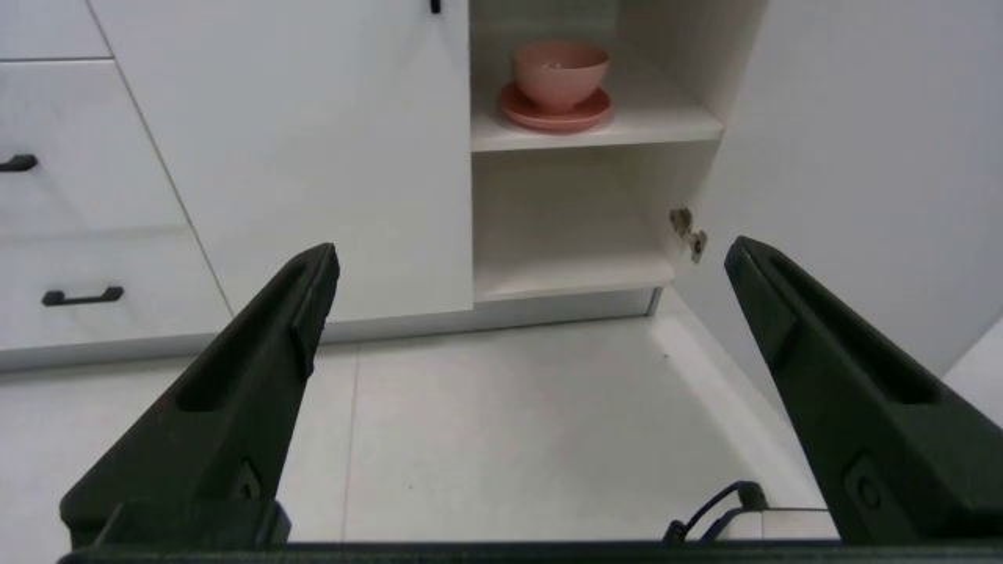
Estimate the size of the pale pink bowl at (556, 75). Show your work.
Physical span ≈ 12.6 cm
Edges: (514, 75), (604, 75)
Span in pixels = 604 − 514 = 90 px
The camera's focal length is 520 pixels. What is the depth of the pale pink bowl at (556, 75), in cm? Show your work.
Distance = focal length × physical span / span in pixels = 520 × 12.6 / 90 = 72.8 cm
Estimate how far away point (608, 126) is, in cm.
74.1
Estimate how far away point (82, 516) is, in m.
0.06
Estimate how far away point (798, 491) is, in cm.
76.6
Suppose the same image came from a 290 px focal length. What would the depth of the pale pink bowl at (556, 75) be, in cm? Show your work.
Distance = focal length × physical span / span in pixels = 290 × 12.6 / 90 = 40.6 cm
